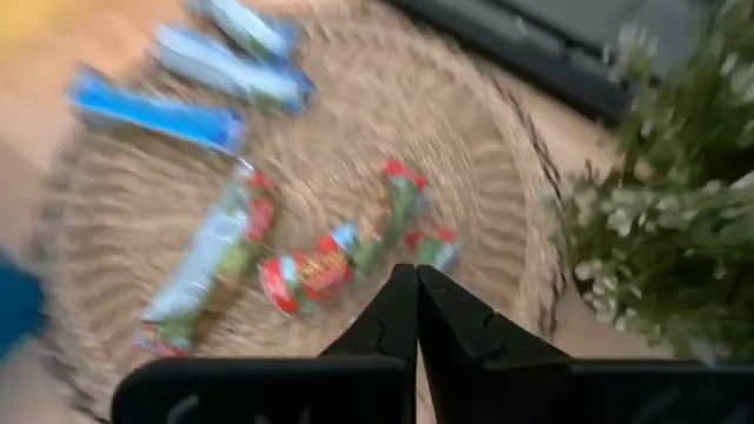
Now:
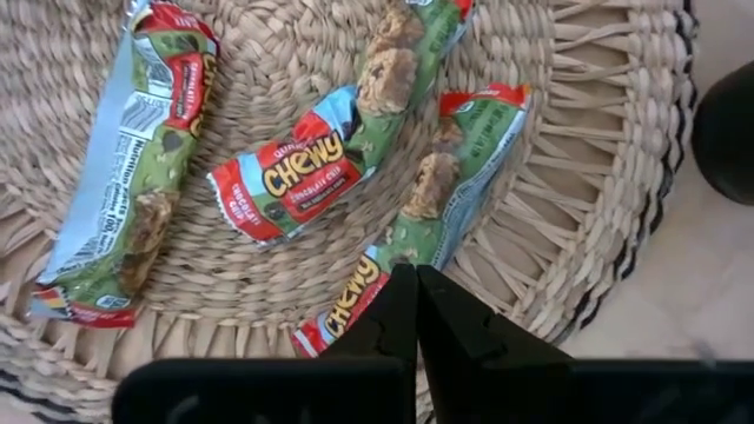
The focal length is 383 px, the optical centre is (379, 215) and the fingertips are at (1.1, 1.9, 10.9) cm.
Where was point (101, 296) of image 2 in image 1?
[177, 337]
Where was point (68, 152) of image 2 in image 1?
[176, 247]
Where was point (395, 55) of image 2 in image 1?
[381, 210]
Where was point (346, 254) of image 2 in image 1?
[339, 330]
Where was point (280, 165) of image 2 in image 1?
[305, 263]
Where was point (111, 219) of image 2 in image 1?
[196, 288]
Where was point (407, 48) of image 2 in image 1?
[388, 207]
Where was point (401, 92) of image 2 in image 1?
[382, 229]
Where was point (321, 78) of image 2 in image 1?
[338, 220]
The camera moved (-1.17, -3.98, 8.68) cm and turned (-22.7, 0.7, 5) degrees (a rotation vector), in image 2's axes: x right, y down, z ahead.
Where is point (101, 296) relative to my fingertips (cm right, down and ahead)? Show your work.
Match in image 1: (177, 337)
Lens distortion: small
With the camera's turn undone = (177, 337) rotated by (22.7, -0.7, -5) degrees = (186, 198)
Disparity in y = 198 - 296 = -98 px
Pixels from centre = 198 - 215 = -17 px
Depth = (focal length · move down - pixels from centre · move ahead) / disparity = (383 · (-3.98) - (-17) · 8.68) / (-98) = (-1524.34 - (-147.56)) / (-98) = -1376.78 / (-98) = 14.0 cm
Right of the camera = (x - centre x) · depth / focal length = (101 - 379) · 14.0 / 383 = -10.2 cm
Down from the camera = (y - centre y) · depth / focal length = (296 - 215) · 14.0 / 383 = 3.0 cm
From the fingertips = (right, down, depth) - fingertips = (-10.2, 3.0, 14.0) - (1.1, 1.9, 10.9) = (-11.3, 1.1, 3.1) cm
Would closing now pinch that exact spot? no
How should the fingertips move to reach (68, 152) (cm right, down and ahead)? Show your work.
Match in image 1: (176, 247)
Lens distortion: small
With the camera's turn undone = (176, 247) rotated by (22.7, -0.7, -5) degrees = (159, 110)
Disparity in x = 159 - 68 = 91 px
Pixels from centre = 159 - 379 = -220 px
Depth = (focal length · move right - pixels from centre · move ahead) / disparity = (383 · (-1.17) - (-220) · 8.68) / 91 = (-448.11 - (-1909.6)) / 91 = 1461.49 / 91 = 16.1 cm
Right of the camera ≈ -13.3 cm
Down from the camera ≈ -2.7 cm
From the fingertips = (right, down, depth) - fingertips = (-13.3, -2.7, 16.1) - (1.1, 1.9, 10.9) = (-14.4, -4.6, 5.2) cm
Would closing now pinch that exact spot? no
